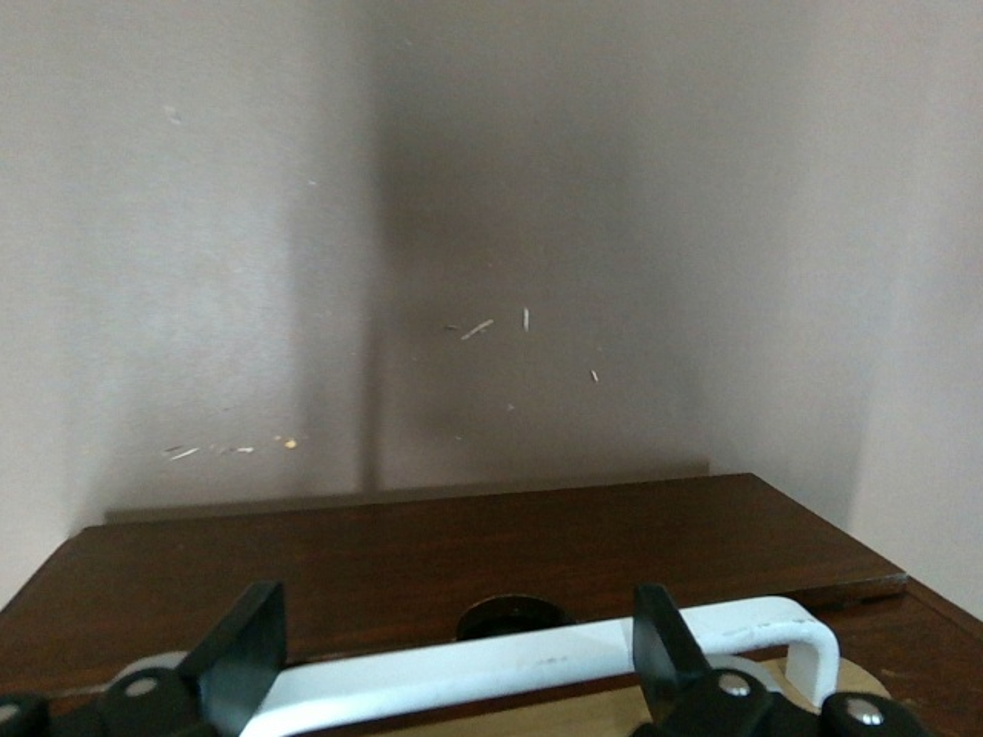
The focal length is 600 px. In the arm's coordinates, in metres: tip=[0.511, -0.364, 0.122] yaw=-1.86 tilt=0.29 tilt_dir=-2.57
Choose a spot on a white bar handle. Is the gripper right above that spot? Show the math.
White bar handle: pixel (522, 670)
Spot straight below the gripper: (458, 600)
Gap right in the picture ~ 0.011 m
Gap up in the picture ~ -0.002 m
Picture right, in the arm's axes = (cos(yaw), sin(yaw)) = (cos(-1.86), sin(-1.86)) = (-0.285, -0.958)
Picture up, in the arm's axes = (-sin(yaw), cos(yaw)) = (0.958, -0.285)
Move = gap right * picture right + gap up * picture up = 0.011 * (-0.285, -0.958) + (-0.002) * (0.958, -0.285) = (-0.005, -0.010) m
Target = tip + move = (0.511, -0.364) + (-0.005, -0.010) = (0.506, -0.374) m
Distance to move = sqrt((-0.005)**2 + (-0.010)**2) = 0.011 m
Lined up (within 0.02 m)? 0.011 < 0.02, so yes
